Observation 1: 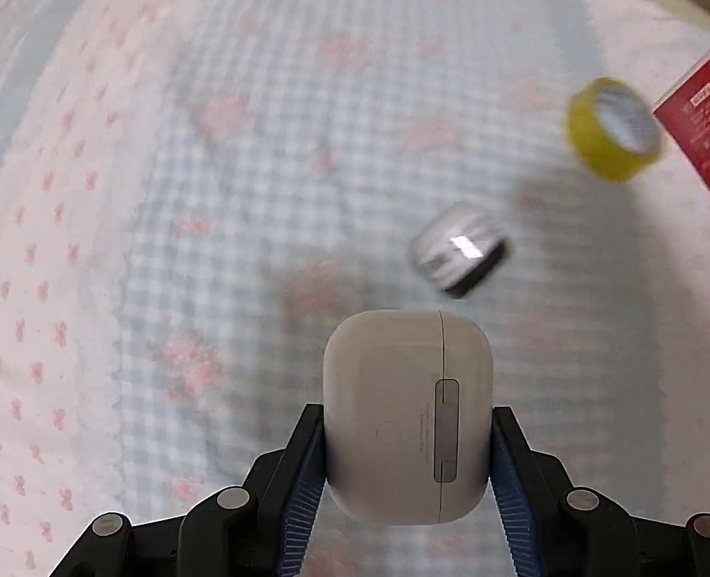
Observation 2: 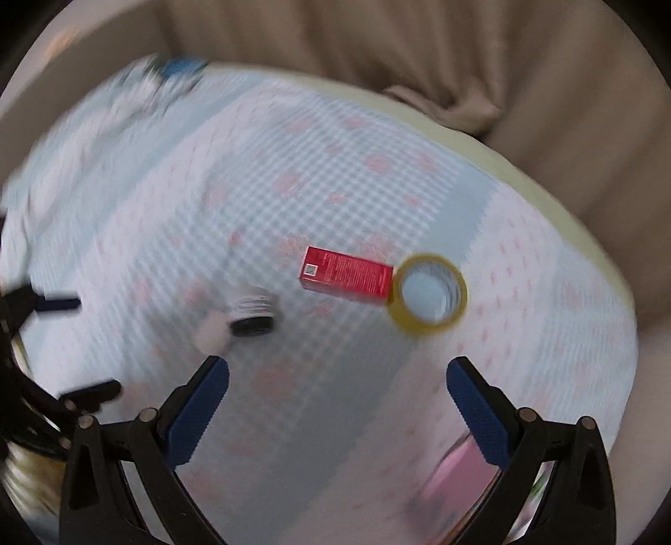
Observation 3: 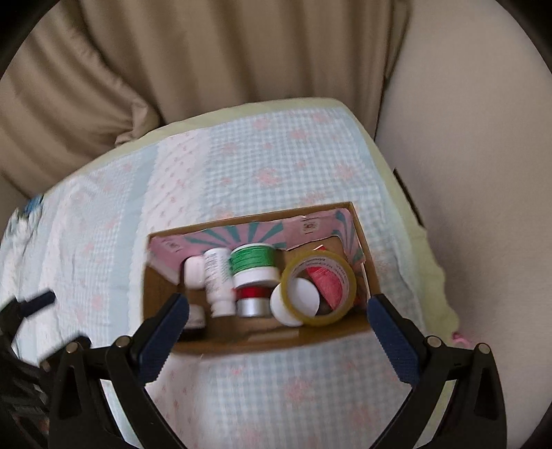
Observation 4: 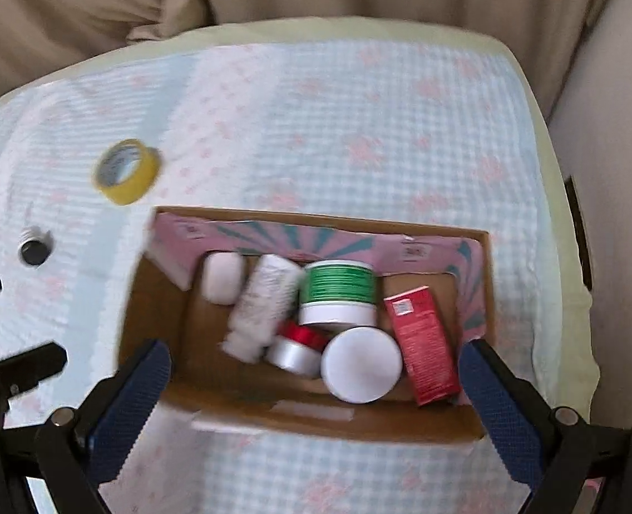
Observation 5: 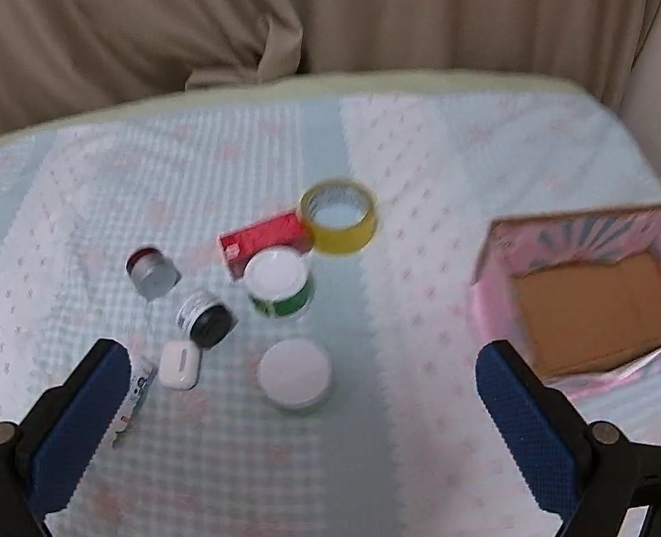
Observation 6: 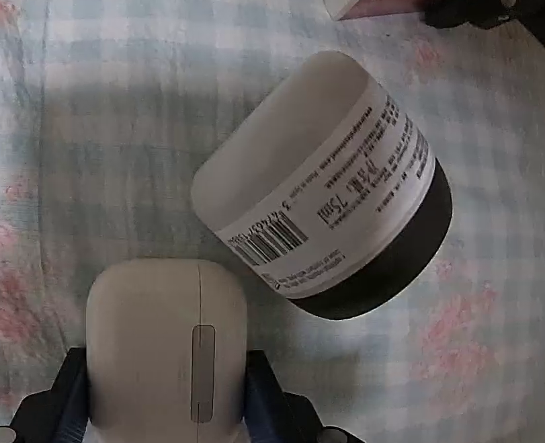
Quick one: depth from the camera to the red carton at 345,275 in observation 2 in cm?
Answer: 28.3 centimetres
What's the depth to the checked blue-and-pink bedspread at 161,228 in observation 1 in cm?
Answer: 31.8 centimetres
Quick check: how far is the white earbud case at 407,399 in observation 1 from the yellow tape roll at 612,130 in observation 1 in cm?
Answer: 36.6 centimetres
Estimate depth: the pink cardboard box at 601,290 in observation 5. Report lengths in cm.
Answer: 43.6 centimetres
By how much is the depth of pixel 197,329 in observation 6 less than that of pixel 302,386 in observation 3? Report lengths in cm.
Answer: 14.8 centimetres
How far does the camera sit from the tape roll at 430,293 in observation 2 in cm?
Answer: 31.3 centimetres
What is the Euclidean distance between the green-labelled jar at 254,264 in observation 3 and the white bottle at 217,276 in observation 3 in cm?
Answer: 6.1 centimetres
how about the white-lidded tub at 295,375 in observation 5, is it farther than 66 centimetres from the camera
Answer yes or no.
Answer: no
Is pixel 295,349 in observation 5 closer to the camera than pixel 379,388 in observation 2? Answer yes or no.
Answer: no
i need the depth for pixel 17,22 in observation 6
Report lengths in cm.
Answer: 11.9 centimetres
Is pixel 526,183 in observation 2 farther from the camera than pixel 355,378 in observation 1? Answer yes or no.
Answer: yes
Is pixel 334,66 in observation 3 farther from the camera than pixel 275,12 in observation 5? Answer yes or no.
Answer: no
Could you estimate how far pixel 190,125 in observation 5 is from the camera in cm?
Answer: 67.5 centimetres
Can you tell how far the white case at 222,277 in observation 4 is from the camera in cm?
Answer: 35.8 centimetres
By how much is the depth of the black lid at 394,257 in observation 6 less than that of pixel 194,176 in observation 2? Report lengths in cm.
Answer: 26.6 centimetres
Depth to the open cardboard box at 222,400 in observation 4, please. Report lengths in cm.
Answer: 27.7 centimetres
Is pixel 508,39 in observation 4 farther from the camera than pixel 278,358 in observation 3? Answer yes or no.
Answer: yes
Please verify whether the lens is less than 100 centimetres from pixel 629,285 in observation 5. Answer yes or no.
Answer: yes
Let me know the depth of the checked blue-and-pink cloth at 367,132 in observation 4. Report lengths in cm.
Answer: 42.5 centimetres
